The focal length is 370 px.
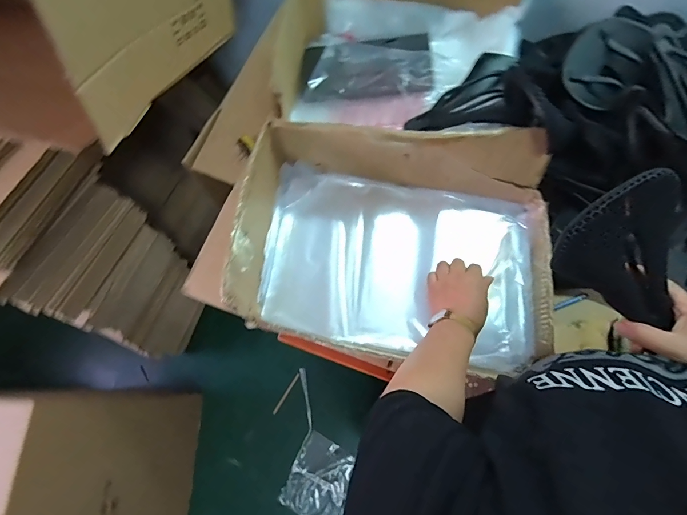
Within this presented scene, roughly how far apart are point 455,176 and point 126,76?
49.7 cm

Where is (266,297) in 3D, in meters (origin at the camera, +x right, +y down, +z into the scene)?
(-0.125, 0.064, 0.592)

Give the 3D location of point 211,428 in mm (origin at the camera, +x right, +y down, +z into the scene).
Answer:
(-430, 559, 1194)

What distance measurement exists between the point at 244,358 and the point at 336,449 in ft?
1.417

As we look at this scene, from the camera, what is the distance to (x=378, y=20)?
2.332 feet

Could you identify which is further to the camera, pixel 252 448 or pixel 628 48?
pixel 252 448

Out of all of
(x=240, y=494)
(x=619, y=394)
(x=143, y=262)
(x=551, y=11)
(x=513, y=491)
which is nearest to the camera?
(x=513, y=491)

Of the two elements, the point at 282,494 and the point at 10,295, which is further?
the point at 282,494

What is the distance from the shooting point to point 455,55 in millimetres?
708

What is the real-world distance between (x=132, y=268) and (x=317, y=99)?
2.068 ft

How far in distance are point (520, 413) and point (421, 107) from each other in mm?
572

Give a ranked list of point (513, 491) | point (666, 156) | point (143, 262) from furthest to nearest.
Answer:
point (143, 262), point (666, 156), point (513, 491)

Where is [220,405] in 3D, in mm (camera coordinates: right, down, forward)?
(-409, 495, 1221)

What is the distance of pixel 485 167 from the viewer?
0.553m

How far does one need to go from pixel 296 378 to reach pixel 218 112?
2.894 ft

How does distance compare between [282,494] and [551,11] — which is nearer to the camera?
[551,11]

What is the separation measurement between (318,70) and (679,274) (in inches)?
28.90

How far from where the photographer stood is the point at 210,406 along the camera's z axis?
1215 mm

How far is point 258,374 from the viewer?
1.266m

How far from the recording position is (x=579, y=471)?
0.548 ft

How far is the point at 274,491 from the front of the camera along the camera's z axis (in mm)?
1157

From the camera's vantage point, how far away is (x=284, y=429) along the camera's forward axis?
121.8cm

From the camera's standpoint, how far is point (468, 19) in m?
0.681
